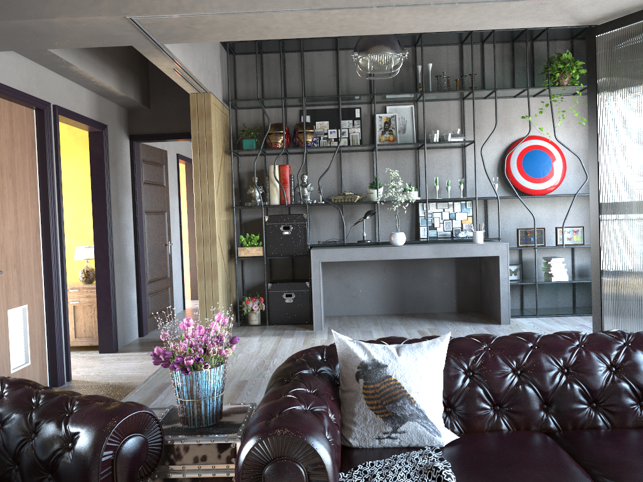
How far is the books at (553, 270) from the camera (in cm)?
650.4
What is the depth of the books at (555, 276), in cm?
649.6
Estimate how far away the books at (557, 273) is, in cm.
649.5
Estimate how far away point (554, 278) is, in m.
6.47
